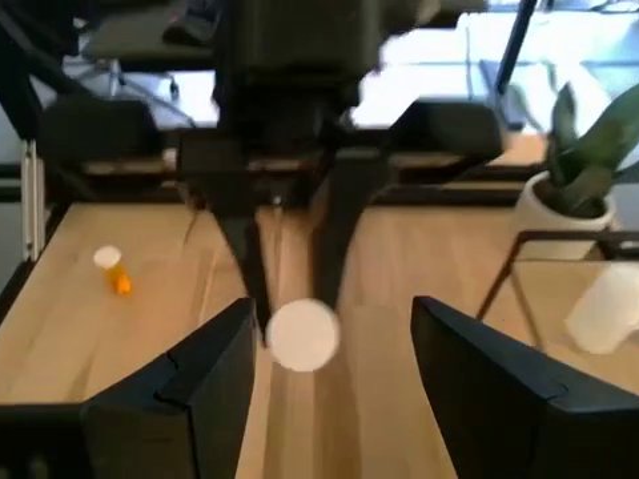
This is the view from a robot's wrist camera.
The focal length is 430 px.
Q1. With 8 centimetres more along my pointing direction, would I still be short of the white cap at x=301, y=333?
A1. No.

Q2. Relative to my fingertips, how far to the side is the white cap at x=301, y=333? I need it in centimeters.
A2. 1.0 centimetres to the left.

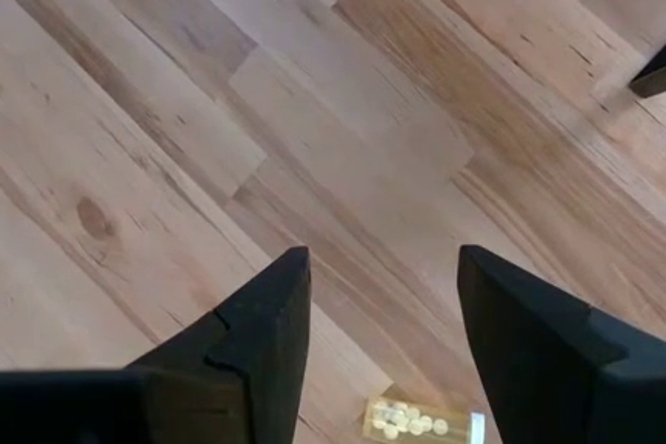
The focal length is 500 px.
Q3. With 7.4 centimetres more along my pointing direction, would I still be short of the white cap?
A3. Yes.

Q4. Relative to my fingertips, how far to the side is the white cap? I need it in centimeters.
A4. 6.3 centimetres to the right.

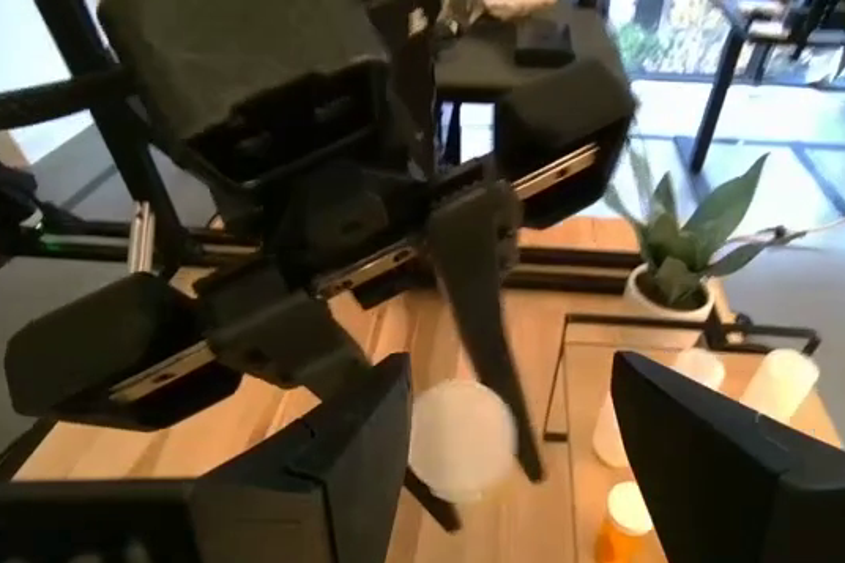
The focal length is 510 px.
Q5. With 20 centimetres more along my pointing direction, would I still be short of the white cap at x=628, y=510?
A5. No.

Q6. Relative to my fingertips, how far to the side is the white cap at x=628, y=510? I need it in centimeters.
A6. 7.1 centimetres to the right.

